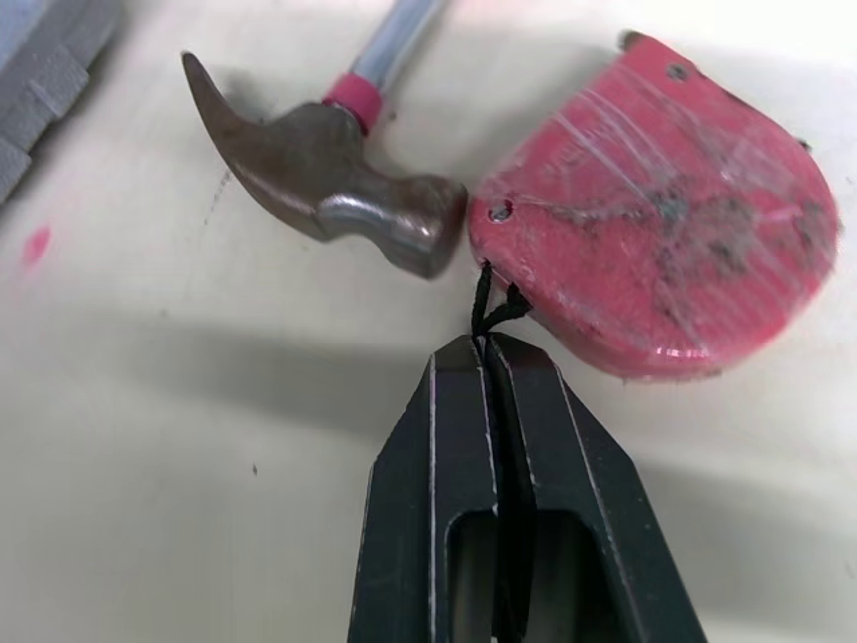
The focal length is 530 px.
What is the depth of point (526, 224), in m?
0.088
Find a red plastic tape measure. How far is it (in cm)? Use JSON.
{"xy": [655, 255], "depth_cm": 8.3}
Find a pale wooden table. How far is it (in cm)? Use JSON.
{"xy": [160, 441], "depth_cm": 10.1}
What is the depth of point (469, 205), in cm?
10.6
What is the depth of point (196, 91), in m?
0.115
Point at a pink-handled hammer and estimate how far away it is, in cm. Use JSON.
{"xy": [335, 181], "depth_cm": 10.4}
